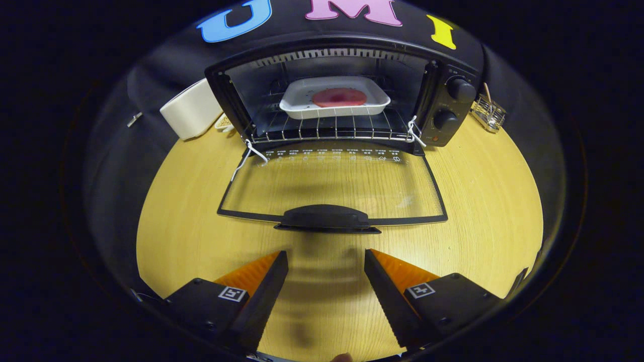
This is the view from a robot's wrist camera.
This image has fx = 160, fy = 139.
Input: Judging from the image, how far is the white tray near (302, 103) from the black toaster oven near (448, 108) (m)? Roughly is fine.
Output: 0.20 metres
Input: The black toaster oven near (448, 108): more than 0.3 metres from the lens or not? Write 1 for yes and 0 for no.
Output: 0
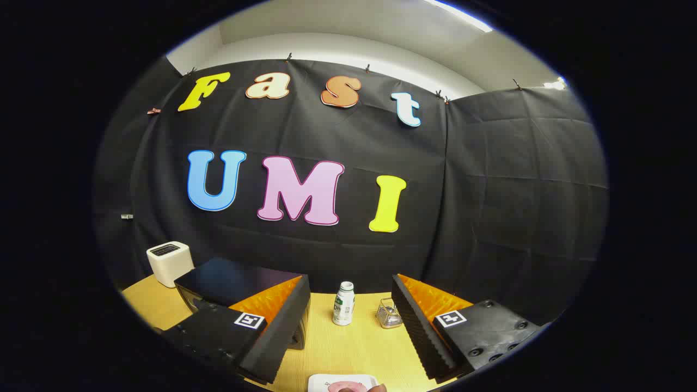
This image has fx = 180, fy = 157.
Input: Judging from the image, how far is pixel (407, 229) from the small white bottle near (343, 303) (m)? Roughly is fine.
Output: 0.57 metres
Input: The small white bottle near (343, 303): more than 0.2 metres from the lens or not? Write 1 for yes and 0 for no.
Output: 1
